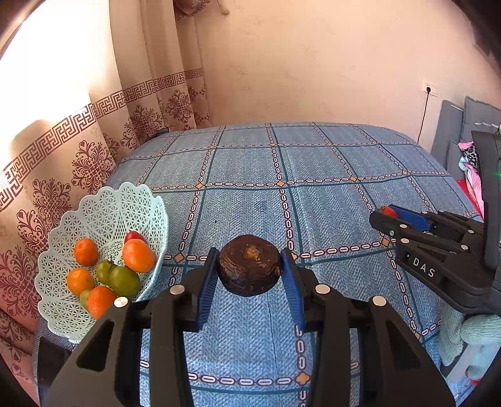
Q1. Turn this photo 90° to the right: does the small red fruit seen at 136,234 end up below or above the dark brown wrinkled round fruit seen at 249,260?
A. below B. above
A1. B

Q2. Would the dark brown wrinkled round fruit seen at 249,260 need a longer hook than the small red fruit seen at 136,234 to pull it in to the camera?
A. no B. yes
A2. A

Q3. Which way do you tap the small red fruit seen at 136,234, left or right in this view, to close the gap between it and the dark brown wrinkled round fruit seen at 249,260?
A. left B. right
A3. B

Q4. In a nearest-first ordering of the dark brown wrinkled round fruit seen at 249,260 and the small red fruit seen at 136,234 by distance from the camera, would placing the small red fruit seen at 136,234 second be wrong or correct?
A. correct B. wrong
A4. A

